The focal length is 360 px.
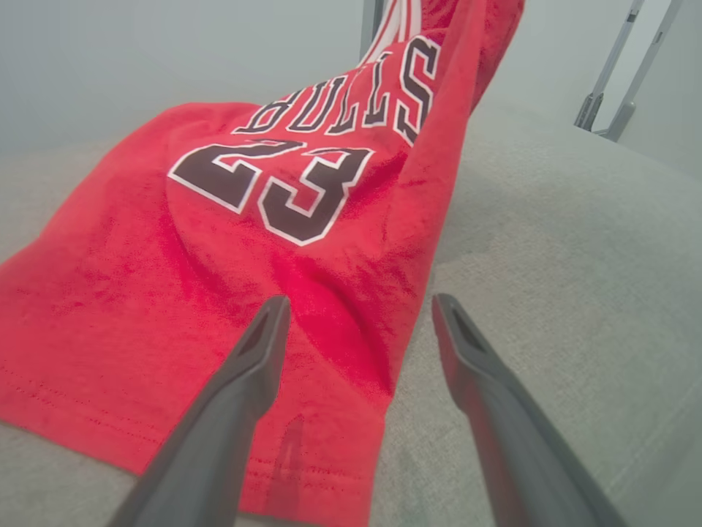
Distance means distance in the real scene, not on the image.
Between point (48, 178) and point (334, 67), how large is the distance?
586 millimetres

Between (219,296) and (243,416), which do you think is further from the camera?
(219,296)

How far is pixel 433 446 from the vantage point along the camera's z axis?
162 mm

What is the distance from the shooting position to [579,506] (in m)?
0.051

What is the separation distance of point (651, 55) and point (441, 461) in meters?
1.321

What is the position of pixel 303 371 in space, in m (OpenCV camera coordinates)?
(-0.021, 0.048, 0.163)

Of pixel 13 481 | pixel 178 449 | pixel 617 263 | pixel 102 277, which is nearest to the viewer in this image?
pixel 178 449

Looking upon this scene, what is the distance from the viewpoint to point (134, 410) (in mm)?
152

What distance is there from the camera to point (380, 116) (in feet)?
0.678

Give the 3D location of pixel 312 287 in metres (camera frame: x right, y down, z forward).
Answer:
(-0.020, 0.012, 0.184)

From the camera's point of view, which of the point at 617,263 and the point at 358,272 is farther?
the point at 617,263

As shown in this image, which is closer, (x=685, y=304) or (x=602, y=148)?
(x=685, y=304)

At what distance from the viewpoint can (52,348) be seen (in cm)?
16.2

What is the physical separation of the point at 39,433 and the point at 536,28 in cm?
117.6

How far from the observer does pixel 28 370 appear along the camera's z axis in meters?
0.155

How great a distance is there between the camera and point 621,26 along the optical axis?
3.288 feet

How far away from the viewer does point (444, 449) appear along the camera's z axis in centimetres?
16.2

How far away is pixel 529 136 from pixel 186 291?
0.439 meters

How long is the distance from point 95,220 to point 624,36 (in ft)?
4.609

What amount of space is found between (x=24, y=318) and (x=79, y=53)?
1.761 feet

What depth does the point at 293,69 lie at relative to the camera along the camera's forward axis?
2.236 ft

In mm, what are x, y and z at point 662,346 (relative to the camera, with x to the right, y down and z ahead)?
(204, 55, 222)

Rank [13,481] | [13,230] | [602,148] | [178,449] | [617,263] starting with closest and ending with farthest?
[178,449] < [13,481] < [13,230] < [617,263] < [602,148]
